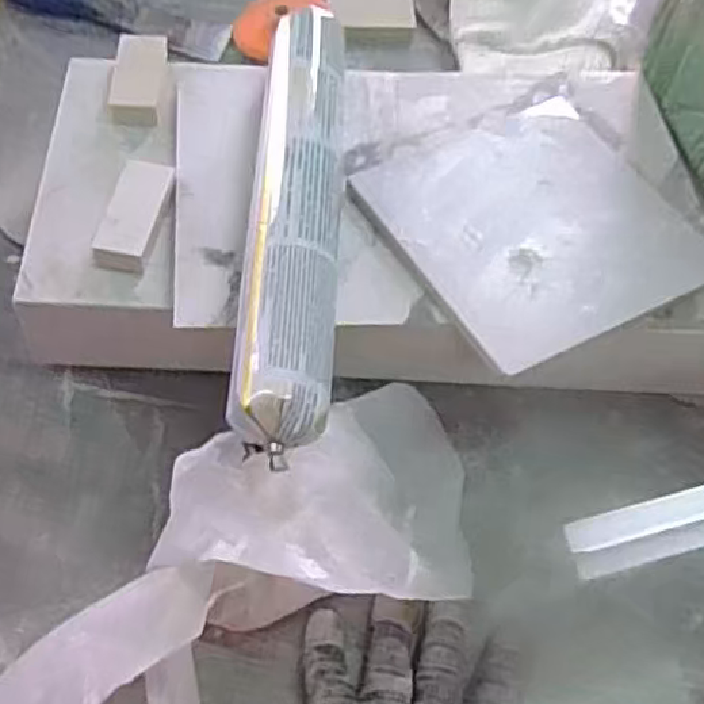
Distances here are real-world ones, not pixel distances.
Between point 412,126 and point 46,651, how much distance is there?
362 millimetres

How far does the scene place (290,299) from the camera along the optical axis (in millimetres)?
391

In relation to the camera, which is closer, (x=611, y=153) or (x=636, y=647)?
(x=636, y=647)

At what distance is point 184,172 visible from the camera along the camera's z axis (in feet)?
1.574

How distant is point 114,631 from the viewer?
353mm

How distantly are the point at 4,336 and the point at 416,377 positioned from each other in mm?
254

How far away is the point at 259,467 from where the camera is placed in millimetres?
381

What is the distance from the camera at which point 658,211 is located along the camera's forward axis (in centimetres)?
49.6

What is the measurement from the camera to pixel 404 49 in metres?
0.674

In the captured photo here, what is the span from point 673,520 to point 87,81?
0.419 m

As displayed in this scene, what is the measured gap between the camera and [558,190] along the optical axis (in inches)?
19.40

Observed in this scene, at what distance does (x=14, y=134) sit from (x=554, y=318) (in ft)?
1.324

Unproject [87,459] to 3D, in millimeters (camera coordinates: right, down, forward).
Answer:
(-151, 61, 454)

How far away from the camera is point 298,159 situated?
1.435ft

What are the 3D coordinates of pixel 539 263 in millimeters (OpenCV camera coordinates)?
(96, -46, 460)

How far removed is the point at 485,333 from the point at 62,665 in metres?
0.253

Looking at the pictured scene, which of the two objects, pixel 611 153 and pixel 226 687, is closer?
pixel 226 687

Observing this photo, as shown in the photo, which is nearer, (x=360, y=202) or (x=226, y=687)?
(x=226, y=687)

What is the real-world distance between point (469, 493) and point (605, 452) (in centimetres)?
8.5

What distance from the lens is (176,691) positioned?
370 millimetres

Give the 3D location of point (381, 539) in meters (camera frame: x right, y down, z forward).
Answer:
(0.012, 0.089, 0.396)
